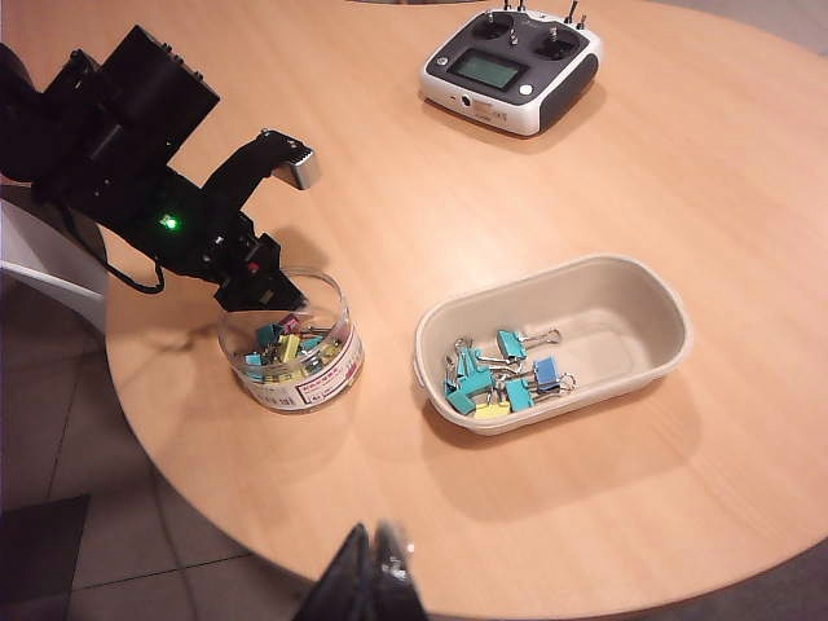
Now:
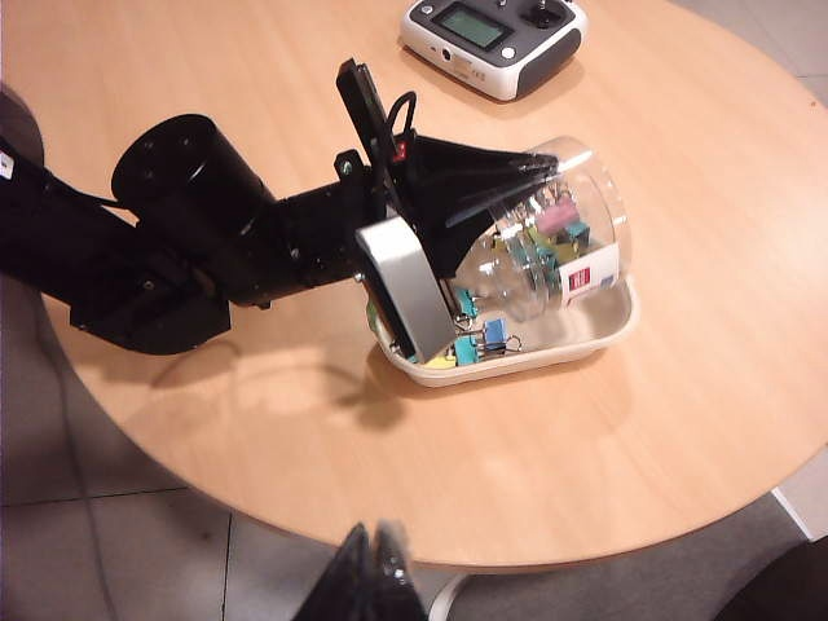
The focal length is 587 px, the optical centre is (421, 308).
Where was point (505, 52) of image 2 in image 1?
[523, 89]
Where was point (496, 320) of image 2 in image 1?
[546, 359]
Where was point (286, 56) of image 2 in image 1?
[315, 127]
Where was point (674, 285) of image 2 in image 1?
[731, 298]
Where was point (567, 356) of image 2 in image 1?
[624, 388]
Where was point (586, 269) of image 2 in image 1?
moved
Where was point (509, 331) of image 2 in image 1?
[561, 370]
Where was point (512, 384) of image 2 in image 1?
[572, 423]
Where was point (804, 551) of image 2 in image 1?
out of view
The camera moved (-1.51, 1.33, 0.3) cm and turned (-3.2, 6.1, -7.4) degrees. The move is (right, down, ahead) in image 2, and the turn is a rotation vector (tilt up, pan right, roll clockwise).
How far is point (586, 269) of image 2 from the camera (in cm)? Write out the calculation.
In image 1: it moved, so can't triangulate
Estimated depth ≈ 34.3 cm
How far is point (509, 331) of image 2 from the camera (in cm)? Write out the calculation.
In image 1: (561, 370)
Lens distortion: small
Without the rotation = (561, 370) rotated by (3.2, -6.1, 7.4) degrees = (489, 349)
Disparity in x = 489 - 509 = -20 px
Pixels from centre = 489 - 421 = 68 px
Depth = (focal length * move right - pixels from centre * move ahead) / disparity = (587 * (-1.51) - 68 * 0.3) / (-20) = (-886.37 - 20.4) / (-20) = -906.77 / (-20) = 45.3 cm
